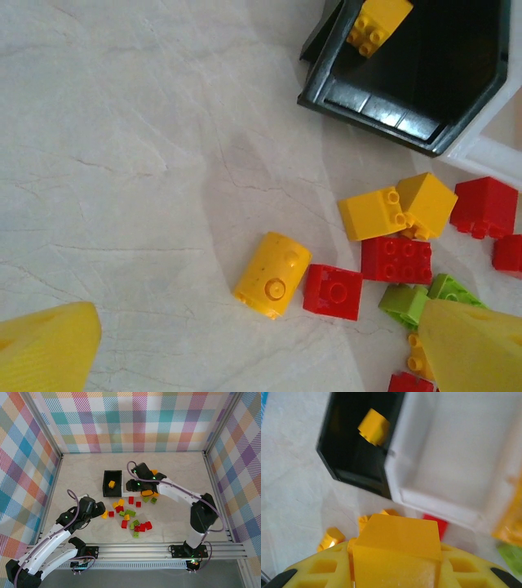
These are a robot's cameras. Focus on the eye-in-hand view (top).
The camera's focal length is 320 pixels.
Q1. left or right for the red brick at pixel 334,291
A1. right

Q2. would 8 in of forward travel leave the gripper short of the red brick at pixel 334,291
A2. no

